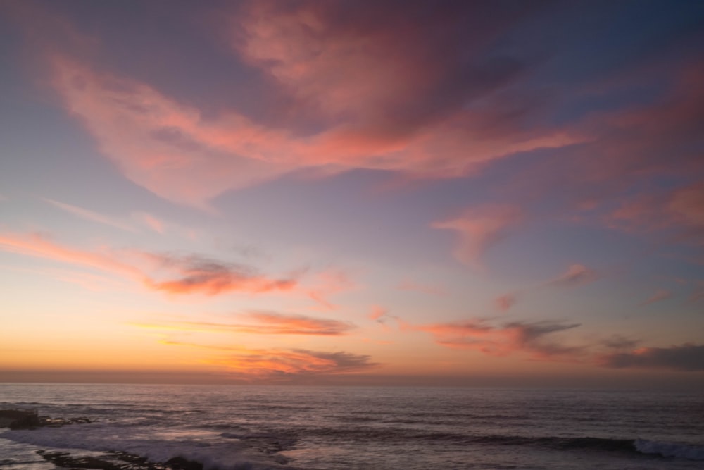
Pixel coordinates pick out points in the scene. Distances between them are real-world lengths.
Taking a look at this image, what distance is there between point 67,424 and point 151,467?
1032 inches

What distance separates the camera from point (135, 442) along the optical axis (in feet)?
107

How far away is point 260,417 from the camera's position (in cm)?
5897

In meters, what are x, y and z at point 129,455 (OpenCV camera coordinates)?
(-14.68, 14.51, 27.97)

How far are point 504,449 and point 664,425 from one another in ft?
95.7

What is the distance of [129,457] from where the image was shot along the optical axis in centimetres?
2727

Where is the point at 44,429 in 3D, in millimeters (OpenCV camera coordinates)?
(-28584, 18032, 39406)

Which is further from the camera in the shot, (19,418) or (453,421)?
(453,421)

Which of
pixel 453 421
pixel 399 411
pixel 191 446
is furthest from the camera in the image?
pixel 399 411

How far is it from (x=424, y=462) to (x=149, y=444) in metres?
20.4

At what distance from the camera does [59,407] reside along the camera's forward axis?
6638cm

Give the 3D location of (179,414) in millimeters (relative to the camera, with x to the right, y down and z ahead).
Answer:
(-24460, 25407, 60094)

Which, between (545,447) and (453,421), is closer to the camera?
(545,447)

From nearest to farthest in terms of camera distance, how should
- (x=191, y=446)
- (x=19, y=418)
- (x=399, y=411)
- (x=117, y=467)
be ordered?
(x=117, y=467) → (x=191, y=446) → (x=19, y=418) → (x=399, y=411)

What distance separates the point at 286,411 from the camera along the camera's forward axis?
6869 cm

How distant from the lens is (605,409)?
71938 millimetres

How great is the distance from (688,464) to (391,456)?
21609 millimetres

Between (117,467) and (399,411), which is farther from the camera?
(399,411)

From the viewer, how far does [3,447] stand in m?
30.7

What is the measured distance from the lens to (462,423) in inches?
2090

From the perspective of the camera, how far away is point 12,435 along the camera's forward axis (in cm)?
3575

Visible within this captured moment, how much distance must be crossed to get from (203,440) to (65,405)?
5184cm

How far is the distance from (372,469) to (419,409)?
173 feet
